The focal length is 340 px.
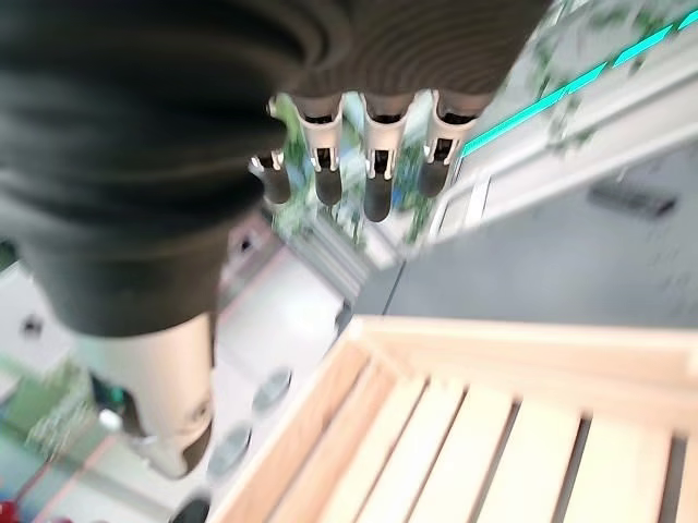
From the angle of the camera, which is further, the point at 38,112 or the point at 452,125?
the point at 452,125

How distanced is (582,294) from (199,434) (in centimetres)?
53.3

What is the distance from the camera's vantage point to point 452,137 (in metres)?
0.137

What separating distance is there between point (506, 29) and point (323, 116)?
8.5 centimetres

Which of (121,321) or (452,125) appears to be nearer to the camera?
(121,321)

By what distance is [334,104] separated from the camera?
0.136m

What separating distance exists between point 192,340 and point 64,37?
59 millimetres

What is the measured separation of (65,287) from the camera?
0.063 meters

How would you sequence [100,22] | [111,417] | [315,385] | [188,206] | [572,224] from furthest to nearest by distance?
1. [572,224]
2. [315,385]
3. [111,417]
4. [188,206]
5. [100,22]

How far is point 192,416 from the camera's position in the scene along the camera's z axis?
0.097 meters

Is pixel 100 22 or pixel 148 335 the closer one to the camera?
pixel 100 22

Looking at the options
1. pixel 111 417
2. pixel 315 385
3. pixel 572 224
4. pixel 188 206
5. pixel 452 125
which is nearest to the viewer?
pixel 188 206

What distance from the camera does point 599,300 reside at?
0.451 meters

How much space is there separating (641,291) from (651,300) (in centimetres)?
2.3

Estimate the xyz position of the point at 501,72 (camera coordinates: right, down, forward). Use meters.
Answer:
(0.040, -0.049, 0.083)

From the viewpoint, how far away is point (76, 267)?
0.198 feet

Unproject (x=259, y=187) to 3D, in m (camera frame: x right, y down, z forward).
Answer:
(-0.016, -0.019, 0.072)

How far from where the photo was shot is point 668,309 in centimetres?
37.6

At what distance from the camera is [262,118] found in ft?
0.199

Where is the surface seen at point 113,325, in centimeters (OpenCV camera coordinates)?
(-4.3, 0.9, 6.9)

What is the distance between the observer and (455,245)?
0.839 metres

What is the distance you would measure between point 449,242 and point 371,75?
85.1cm

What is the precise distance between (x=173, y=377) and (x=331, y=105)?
11.3 centimetres
